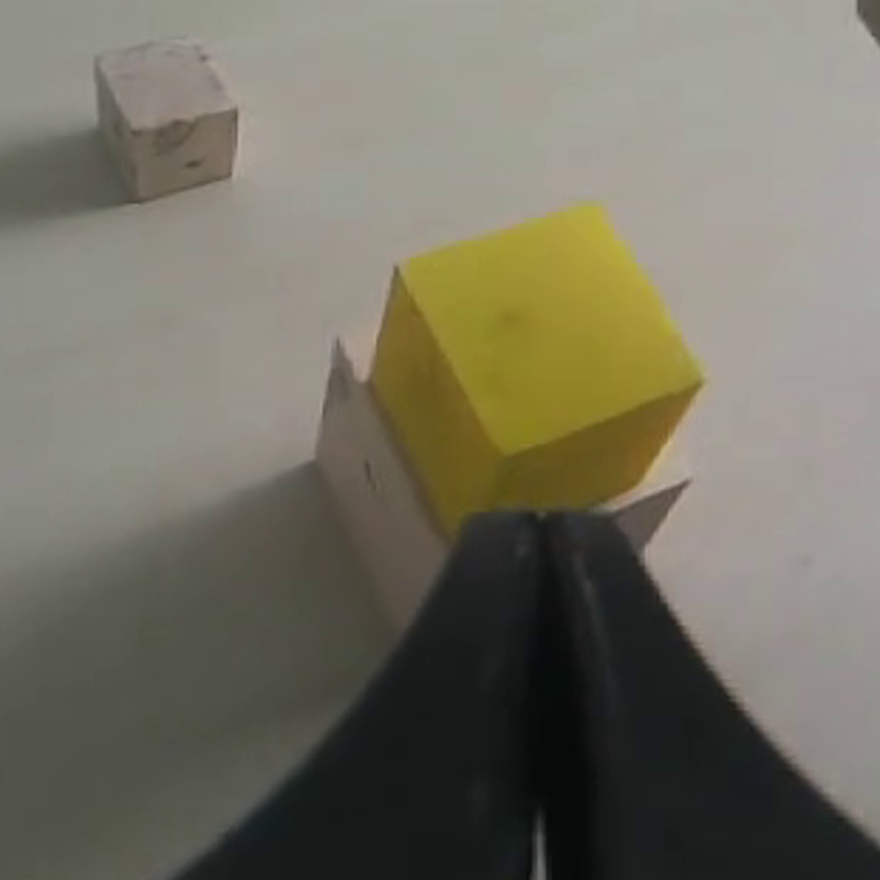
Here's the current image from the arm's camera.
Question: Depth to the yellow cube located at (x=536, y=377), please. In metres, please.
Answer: Looks like 0.341 metres.

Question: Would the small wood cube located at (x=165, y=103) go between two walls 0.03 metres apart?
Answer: Nope

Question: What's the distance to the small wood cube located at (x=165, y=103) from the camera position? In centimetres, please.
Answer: Estimated at 49.5 centimetres.

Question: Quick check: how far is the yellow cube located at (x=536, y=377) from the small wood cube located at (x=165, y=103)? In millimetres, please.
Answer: Around 219 millimetres, point to point.

